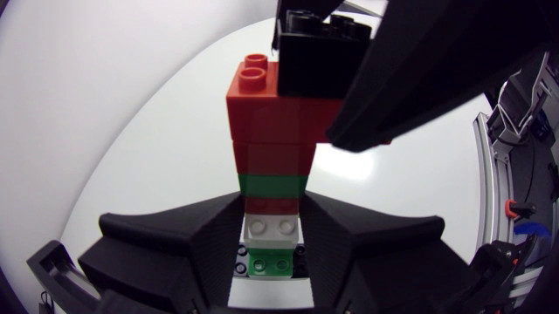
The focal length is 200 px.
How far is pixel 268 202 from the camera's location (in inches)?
3.90

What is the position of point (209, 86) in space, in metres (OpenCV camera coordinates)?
(-0.161, -0.146, 0.493)

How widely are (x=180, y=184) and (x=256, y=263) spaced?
26.3 cm

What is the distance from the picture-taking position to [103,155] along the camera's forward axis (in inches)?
17.72

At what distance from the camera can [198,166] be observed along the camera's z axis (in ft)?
1.136

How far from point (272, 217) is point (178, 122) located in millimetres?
404

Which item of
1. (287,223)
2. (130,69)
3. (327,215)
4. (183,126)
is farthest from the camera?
(130,69)

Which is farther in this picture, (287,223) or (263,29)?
(263,29)

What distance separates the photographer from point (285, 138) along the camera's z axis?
69 mm

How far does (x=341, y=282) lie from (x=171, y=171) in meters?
0.376

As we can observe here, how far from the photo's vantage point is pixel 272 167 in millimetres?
80

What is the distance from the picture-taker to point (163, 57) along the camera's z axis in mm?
554

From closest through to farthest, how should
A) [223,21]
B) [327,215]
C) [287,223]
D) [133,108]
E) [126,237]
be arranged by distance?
[126,237] < [327,215] < [287,223] < [133,108] < [223,21]

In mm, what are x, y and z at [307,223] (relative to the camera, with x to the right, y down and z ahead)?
(18, 40, 90)

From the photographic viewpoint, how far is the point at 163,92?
540mm

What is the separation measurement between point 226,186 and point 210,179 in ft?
0.115

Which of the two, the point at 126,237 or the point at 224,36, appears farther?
the point at 224,36

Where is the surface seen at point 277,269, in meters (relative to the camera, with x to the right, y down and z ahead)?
(0.005, 0.086, 0.114)

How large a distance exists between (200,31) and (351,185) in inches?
28.71

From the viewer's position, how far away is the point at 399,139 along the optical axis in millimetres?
294

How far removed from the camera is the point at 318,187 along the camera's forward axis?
0.279 meters

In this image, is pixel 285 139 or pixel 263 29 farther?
pixel 263 29

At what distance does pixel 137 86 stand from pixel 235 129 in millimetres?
621
